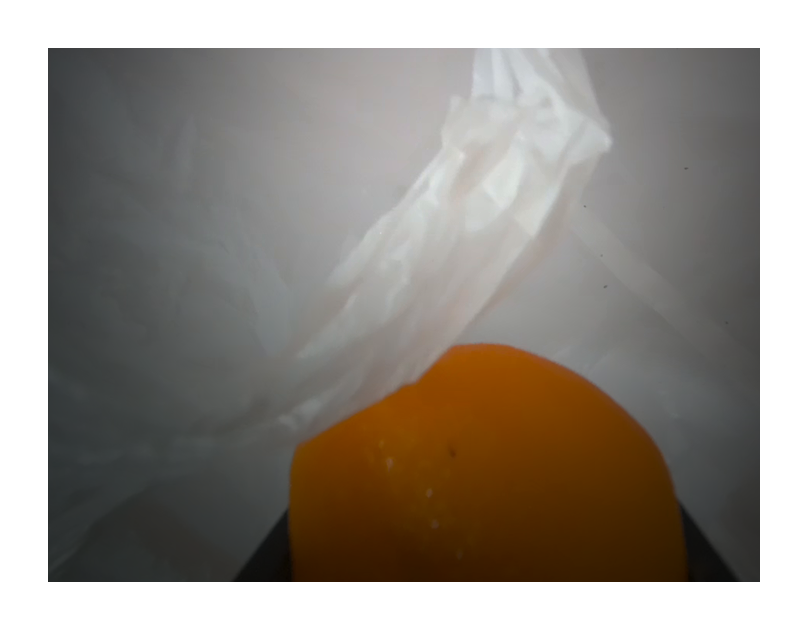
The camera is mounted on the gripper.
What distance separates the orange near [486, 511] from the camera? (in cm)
7.2 centimetres
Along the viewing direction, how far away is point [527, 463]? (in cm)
7.5 centimetres
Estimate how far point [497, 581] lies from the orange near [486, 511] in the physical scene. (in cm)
0.7 centimetres
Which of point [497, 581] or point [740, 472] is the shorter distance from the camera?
point [497, 581]
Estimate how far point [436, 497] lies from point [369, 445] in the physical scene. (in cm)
1.3 centimetres
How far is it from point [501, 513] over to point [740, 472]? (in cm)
15.7 centimetres
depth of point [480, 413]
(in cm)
8.0 centimetres
